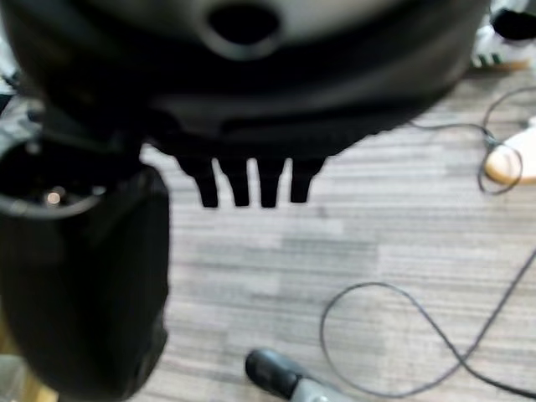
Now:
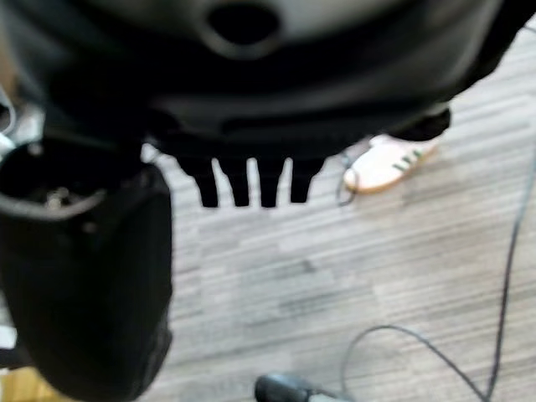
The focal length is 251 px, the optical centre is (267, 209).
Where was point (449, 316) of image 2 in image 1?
[445, 290]
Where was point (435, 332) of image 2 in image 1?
[424, 301]
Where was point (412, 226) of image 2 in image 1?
[441, 199]
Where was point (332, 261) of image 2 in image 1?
[346, 212]
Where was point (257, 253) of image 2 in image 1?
hidden
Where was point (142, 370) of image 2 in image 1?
on the gripper
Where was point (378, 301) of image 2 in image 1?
[378, 259]
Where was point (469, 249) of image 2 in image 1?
[493, 236]
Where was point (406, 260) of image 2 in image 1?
[422, 230]
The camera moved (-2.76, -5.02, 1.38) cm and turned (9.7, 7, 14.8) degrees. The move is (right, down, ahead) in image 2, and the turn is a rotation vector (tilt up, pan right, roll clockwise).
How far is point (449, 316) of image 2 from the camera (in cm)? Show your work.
Match in image 1: (445, 290)
Lens distortion: small
Corrected for the turn = (445, 290) rotated by (-9.7, -7, -14.8) degrees = (430, 286)
Shift in y = 286 - 316 = -30 px
Pixels from centre = 286 - 209 = 77 px
Depth = (focal length * move down - pixels from centre * move ahead) / shift = (251 * (-5.02) - 77 * 1.38) / (-30) = (-1260.02 - 106.26) / (-30) = -1366.28 / (-30) = 45.5 cm
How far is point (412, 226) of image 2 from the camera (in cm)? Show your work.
Match in image 1: (441, 199)
Lens distortion: small
Corrected for the turn = (441, 199) rotated by (-9.7, -7, -14.8) degrees = (396, 203)
Shift in y = 203 - 226 = -23 px
Pixels from centre = 203 - 209 = -6 px
Depth = (focal length * move down - pixels from centre * move ahead) / shift = (251 * (-5.02) - (-6) * 1.38) / (-23) = (-1260.02 - (-8.28)) / (-23) = -1251.74 / (-23) = 54.4 cm
